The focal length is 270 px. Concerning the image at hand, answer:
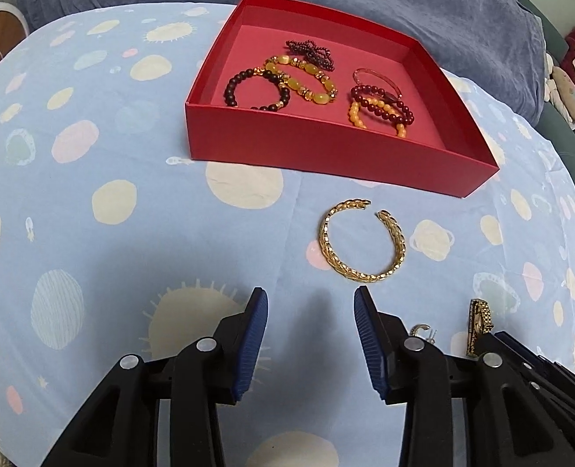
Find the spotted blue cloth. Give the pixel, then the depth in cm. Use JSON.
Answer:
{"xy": [90, 166], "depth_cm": 15.3}

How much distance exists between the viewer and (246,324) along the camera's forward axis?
0.307ft

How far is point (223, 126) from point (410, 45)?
0.317 metres

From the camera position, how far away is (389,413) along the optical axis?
0.416ft

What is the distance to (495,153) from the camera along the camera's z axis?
27.5 cm

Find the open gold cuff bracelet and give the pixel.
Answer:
(363, 241)

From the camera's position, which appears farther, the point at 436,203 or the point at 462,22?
the point at 462,22

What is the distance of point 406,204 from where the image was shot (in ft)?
0.634

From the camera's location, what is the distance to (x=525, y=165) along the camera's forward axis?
0.965 ft

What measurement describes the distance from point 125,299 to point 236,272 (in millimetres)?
67

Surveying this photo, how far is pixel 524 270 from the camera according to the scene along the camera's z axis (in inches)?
7.79

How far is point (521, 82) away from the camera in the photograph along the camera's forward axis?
2.318 feet

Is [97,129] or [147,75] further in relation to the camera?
[147,75]

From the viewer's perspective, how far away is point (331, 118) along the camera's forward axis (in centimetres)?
21.6

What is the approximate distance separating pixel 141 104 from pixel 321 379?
0.239 m

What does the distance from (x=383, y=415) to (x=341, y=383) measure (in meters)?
0.036

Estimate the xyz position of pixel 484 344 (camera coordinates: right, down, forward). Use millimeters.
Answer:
(135, 80, 139)

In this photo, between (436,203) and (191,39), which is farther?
(191,39)

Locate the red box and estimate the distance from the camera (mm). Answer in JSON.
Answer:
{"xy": [331, 153], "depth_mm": 165}

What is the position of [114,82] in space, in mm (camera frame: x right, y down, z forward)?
(-171, -141, 190)
